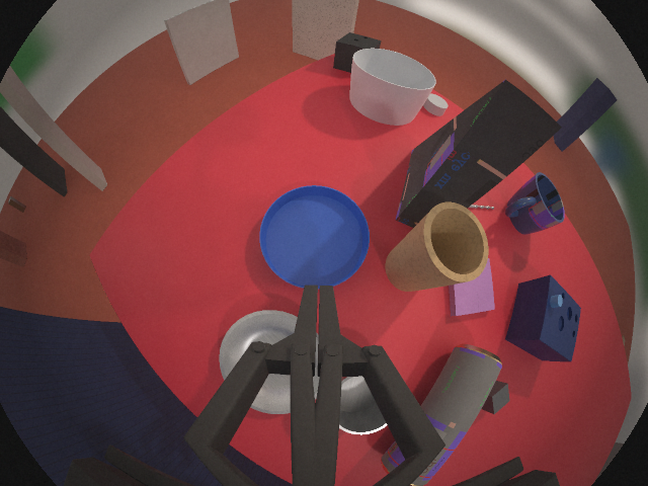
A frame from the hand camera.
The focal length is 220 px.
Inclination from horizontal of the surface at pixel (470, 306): 0°
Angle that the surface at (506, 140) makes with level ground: 90°
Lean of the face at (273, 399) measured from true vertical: 45°
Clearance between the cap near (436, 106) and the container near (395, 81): 1.9 cm
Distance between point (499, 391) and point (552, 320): 9.4 cm
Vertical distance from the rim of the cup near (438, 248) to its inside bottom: 7.5 cm
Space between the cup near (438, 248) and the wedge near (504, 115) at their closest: 1.6 cm
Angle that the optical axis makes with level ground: 72°
